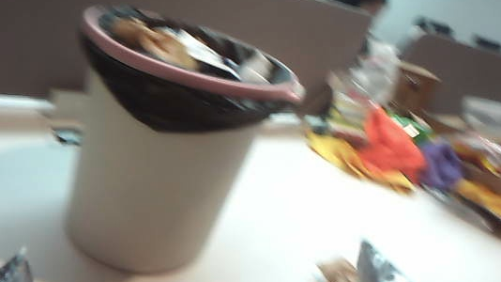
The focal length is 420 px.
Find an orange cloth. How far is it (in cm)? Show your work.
Position in the image: (390, 150)
Edge pixels: (365, 129), (417, 181)
Span in the image = sqrt((417 - 365)**2 + (181 - 129)**2) = 74 px
True span ~ 17.7 cm
Distance = focal length * true span / span in the image = 420 * 17.7 / 74 = 100.5 cm
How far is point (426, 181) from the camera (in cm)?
101.5
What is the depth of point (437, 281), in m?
0.670
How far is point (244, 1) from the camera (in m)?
0.924
